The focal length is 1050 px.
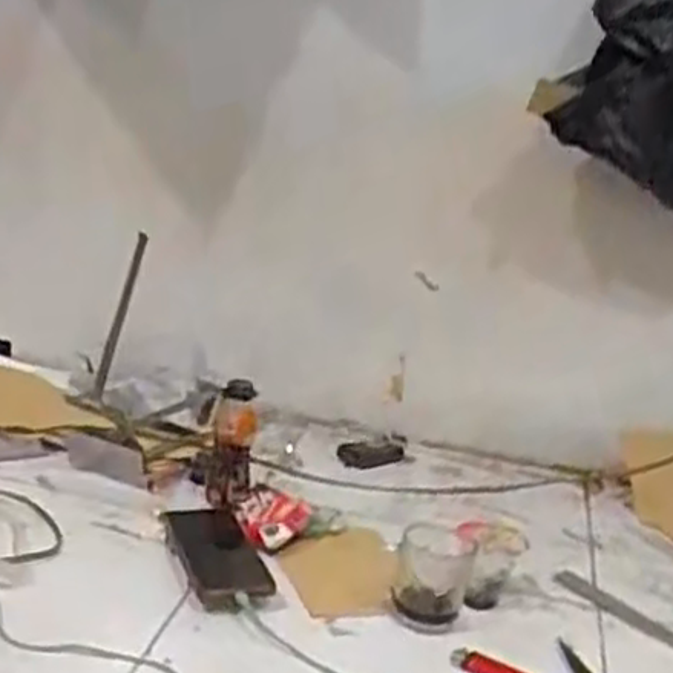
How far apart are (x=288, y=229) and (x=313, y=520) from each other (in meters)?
0.50

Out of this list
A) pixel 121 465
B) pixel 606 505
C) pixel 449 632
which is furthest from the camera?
pixel 606 505

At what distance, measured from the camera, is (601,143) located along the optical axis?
4.306ft

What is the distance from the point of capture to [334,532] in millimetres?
1141

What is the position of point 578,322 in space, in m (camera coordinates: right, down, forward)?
(0.327, -0.014, 1.477)

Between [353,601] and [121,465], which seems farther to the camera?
[121,465]

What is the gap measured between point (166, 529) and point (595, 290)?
680mm

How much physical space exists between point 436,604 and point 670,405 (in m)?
0.64

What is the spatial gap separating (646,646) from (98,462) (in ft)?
2.12

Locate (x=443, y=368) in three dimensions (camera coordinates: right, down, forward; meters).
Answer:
(0.153, 0.049, 1.535)

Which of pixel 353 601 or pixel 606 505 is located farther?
pixel 606 505

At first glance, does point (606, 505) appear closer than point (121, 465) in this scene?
No

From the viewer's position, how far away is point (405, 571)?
3.324 ft

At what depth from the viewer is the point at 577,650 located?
0.99 m

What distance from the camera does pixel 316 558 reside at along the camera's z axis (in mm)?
1082

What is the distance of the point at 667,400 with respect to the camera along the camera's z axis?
1499mm

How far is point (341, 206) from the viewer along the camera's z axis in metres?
1.50

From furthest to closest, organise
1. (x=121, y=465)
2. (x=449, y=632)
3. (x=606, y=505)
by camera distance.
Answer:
(x=606, y=505)
(x=121, y=465)
(x=449, y=632)

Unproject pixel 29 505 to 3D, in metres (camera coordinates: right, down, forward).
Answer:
(-0.338, 0.184, 1.126)

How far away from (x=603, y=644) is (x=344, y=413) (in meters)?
0.63

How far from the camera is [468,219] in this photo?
1.46m

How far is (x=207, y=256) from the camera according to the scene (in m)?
1.52

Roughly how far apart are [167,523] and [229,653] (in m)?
0.24
